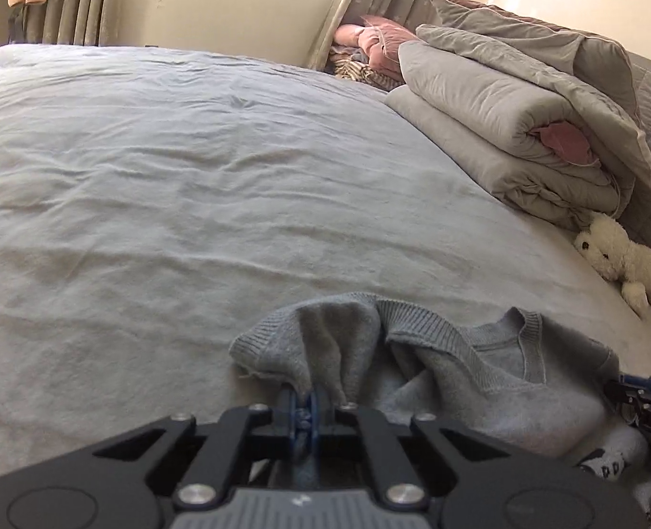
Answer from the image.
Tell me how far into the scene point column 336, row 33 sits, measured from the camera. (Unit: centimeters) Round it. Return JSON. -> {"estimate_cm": 176}
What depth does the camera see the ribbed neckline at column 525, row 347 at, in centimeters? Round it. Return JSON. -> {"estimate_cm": 23}
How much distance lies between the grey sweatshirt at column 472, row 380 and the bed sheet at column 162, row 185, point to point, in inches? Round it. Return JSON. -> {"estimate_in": 11}
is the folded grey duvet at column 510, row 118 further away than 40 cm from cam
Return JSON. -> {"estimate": true}
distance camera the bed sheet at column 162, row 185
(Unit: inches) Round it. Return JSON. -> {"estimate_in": 11}
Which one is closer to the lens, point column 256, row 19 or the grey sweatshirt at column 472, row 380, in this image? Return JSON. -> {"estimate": "grey sweatshirt at column 472, row 380"}
